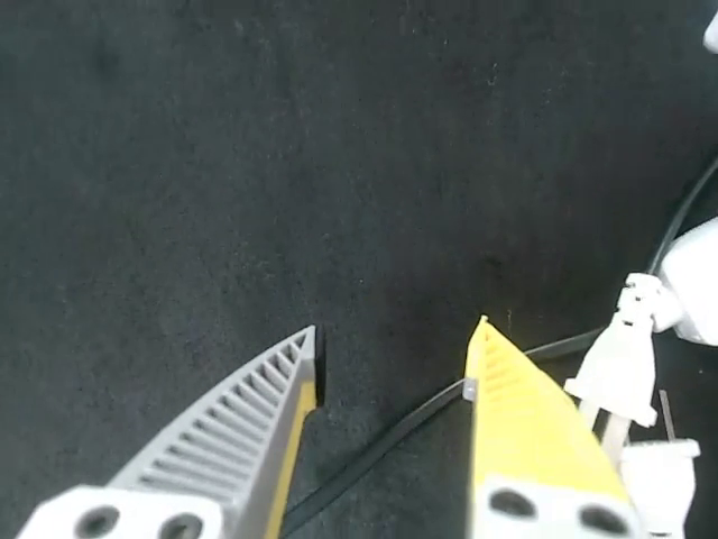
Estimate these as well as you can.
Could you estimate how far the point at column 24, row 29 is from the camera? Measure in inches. Around 7.1 in.
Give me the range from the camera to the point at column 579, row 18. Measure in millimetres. Approximately 163 mm.
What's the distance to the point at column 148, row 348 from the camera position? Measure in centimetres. Maybe 16.8 cm.
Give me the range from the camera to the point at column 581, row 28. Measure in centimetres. Close to 16.2 cm.
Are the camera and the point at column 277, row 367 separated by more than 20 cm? No.
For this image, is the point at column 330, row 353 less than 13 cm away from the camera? No.
